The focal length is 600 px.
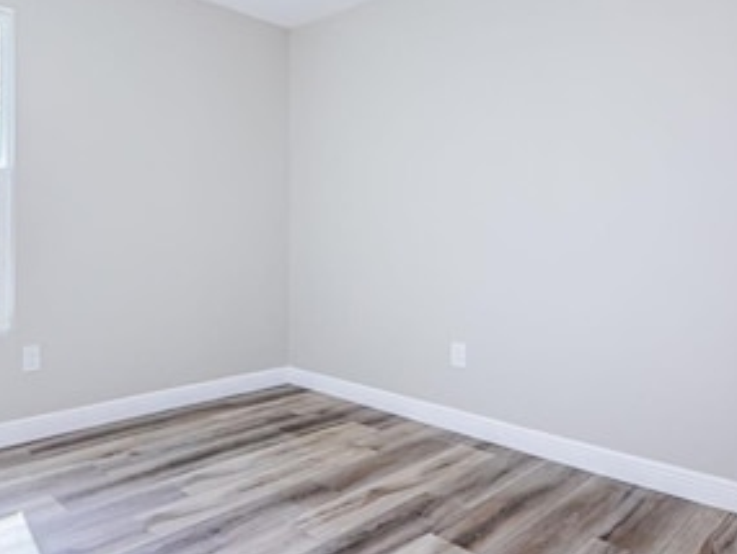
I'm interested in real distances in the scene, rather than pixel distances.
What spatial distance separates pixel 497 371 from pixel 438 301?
1.53ft

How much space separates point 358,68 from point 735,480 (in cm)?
266

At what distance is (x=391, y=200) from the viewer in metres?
3.58

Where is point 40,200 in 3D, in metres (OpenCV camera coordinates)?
(-1.63, -0.38, 2.69)

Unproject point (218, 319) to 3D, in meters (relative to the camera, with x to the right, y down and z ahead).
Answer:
(-0.97, 0.26, 3.66)

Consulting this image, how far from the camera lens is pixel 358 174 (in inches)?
147

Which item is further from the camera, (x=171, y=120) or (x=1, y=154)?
(x=171, y=120)

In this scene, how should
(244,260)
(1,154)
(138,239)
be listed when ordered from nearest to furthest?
(1,154)
(138,239)
(244,260)

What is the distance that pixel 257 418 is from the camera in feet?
11.0

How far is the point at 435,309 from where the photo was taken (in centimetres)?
345

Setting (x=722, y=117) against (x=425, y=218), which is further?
(x=425, y=218)

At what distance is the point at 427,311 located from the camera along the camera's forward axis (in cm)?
348

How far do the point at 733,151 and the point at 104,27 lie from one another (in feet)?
9.42

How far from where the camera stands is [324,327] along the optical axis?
13.0ft

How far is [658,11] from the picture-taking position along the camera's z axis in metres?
2.73

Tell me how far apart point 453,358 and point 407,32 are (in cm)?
181

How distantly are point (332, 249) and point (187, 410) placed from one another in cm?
133

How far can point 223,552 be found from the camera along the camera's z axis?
6.37 ft

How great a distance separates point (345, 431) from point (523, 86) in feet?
6.31

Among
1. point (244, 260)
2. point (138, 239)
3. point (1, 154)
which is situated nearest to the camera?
point (1, 154)

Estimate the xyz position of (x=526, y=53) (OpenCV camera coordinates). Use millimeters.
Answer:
(700, -1082, 3056)

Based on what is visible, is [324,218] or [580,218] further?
[324,218]

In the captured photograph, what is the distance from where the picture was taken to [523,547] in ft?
7.31
